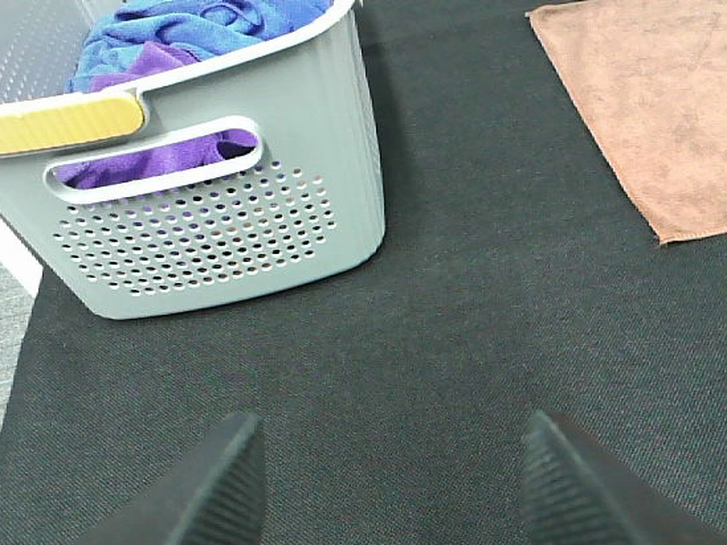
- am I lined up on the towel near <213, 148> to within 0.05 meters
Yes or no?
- no
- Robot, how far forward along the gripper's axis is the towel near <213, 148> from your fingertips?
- around 13.6 inches
